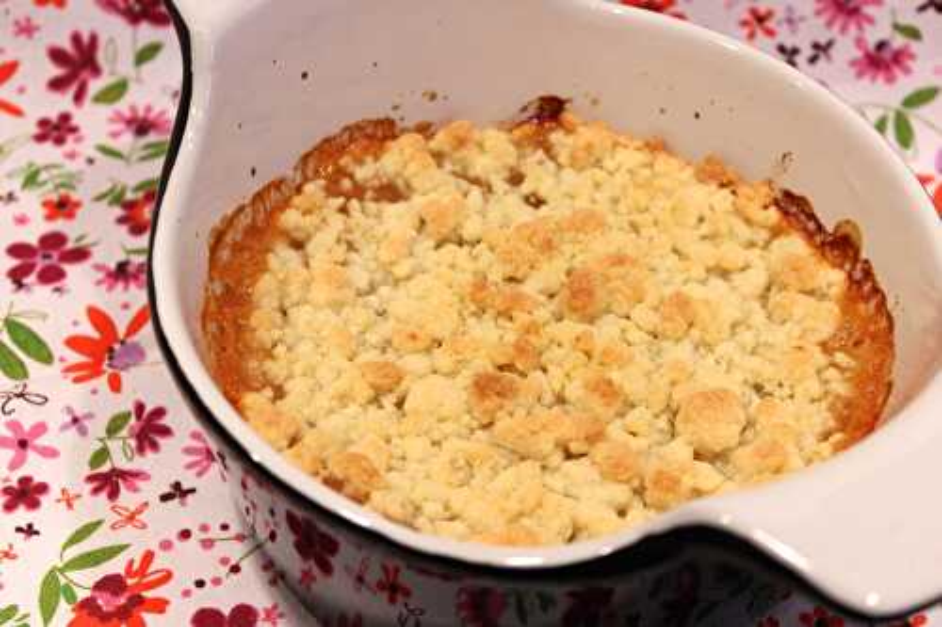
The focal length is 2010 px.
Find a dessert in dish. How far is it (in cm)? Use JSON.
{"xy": [537, 328], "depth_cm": 39.7}
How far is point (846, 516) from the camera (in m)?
0.328
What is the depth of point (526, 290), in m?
0.407
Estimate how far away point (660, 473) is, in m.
0.370
